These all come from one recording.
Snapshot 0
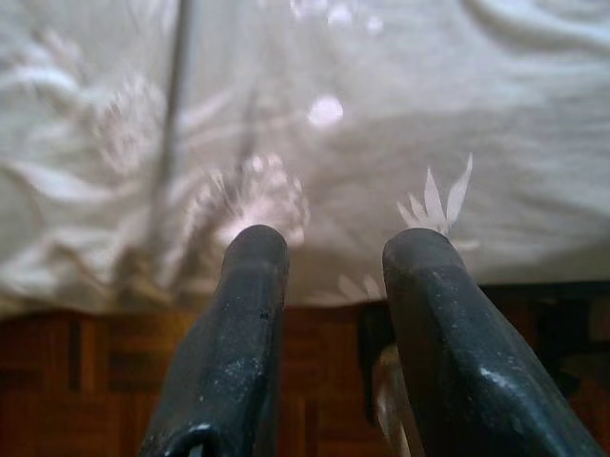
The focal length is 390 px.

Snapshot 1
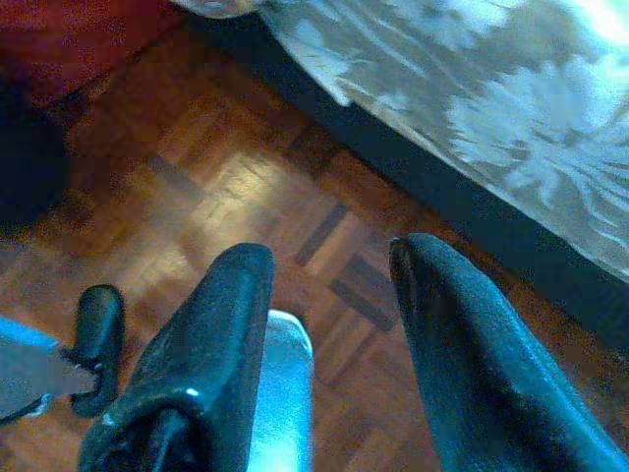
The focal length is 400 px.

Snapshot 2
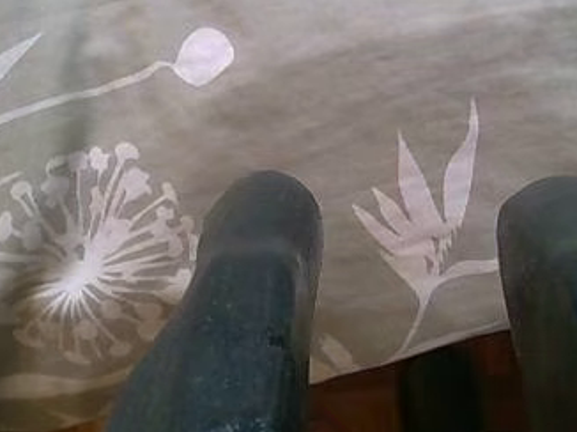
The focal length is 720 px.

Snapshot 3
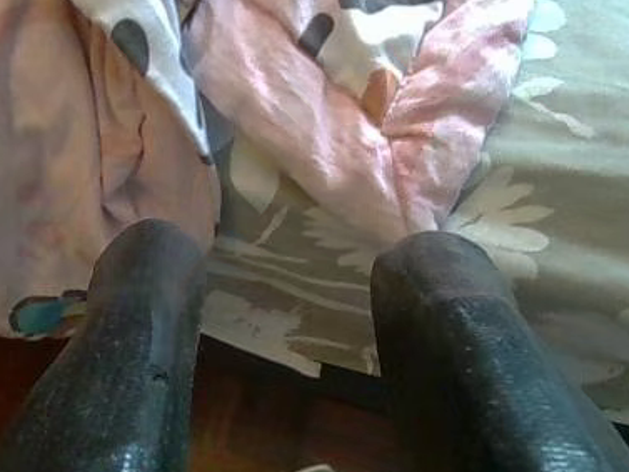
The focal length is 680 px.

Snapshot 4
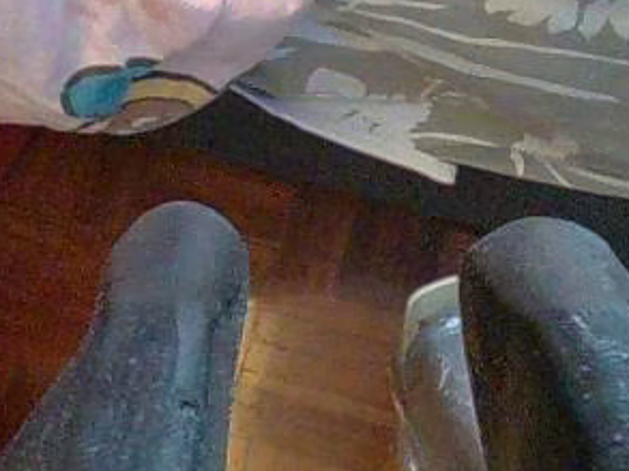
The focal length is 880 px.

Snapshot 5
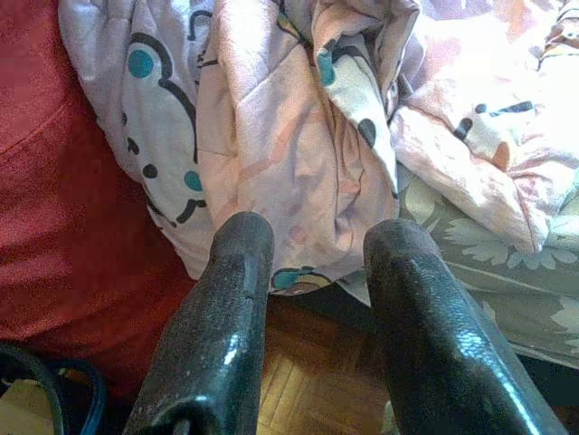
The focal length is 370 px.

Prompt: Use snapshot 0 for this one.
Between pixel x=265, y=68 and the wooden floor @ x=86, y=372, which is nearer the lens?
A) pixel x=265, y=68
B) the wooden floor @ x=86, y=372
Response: A

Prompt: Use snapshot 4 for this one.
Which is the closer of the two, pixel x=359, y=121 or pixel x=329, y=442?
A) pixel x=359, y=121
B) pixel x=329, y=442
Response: A

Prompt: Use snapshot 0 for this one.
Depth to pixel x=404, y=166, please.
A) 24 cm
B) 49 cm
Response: A

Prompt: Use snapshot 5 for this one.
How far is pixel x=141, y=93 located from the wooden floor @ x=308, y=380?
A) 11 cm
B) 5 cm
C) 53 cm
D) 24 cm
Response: C

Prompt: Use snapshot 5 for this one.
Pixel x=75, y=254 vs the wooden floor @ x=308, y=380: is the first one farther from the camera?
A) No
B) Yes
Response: A

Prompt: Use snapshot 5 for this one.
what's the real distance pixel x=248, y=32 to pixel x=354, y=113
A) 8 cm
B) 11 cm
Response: B

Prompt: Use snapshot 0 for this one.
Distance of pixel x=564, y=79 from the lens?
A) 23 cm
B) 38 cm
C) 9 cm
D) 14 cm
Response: A

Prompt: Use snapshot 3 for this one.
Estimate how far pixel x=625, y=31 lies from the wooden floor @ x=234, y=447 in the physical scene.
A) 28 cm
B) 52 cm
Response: B

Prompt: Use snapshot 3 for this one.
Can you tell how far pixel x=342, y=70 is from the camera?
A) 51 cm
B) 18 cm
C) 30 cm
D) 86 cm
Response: C

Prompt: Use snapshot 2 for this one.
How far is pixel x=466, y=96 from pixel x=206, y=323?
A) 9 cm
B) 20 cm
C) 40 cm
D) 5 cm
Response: B

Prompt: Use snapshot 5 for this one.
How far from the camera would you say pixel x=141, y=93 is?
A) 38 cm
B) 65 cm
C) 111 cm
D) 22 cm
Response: A

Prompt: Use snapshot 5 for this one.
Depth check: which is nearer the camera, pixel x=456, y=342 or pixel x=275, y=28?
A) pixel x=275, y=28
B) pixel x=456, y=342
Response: B

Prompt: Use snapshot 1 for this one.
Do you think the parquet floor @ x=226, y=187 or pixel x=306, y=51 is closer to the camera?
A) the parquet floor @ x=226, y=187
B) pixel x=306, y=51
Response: B

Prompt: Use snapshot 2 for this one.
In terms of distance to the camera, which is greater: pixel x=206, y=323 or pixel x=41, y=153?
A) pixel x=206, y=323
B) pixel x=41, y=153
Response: B

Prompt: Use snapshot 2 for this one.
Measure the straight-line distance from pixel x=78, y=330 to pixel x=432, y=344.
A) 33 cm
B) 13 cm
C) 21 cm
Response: B

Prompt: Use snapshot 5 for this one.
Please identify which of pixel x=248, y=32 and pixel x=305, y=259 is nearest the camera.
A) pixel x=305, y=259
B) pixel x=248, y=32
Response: B

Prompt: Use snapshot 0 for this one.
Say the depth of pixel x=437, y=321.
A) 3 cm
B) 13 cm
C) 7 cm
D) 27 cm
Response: C

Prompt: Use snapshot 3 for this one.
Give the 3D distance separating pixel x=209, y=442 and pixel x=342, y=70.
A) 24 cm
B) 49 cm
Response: B

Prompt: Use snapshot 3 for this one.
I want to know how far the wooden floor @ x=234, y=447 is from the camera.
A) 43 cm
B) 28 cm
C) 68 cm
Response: C

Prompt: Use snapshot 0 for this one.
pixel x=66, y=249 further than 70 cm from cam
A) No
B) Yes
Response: A

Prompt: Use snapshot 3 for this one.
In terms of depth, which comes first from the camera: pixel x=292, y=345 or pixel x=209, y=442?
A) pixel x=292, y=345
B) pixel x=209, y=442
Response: A

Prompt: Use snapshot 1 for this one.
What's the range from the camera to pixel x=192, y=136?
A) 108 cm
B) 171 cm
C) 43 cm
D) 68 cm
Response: D

